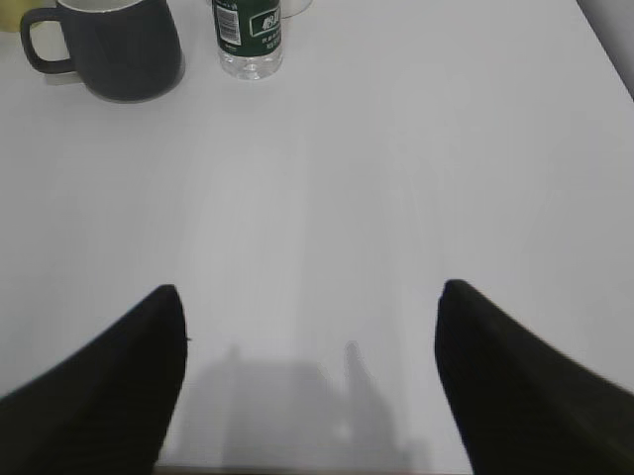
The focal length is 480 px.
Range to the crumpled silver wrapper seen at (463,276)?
I don't see any crumpled silver wrapper in this image.
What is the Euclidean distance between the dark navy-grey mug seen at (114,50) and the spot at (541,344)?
Straight line: 0.363 meters.
